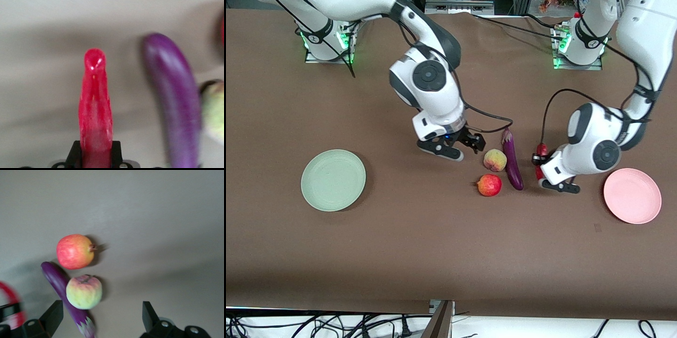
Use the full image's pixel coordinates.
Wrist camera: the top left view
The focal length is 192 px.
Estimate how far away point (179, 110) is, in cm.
20.5
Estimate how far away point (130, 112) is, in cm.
22.9
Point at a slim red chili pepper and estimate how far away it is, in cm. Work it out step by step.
Location: (94, 107)
Endpoints: (79, 122), (112, 122)
Apparent span = 112 - 79 = 33 px
Actual span ≈ 2.5 cm
Distance = focal length × actual span / apparent span = 192 × 2.5 / 33 = 14.5 cm
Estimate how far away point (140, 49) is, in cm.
20.4
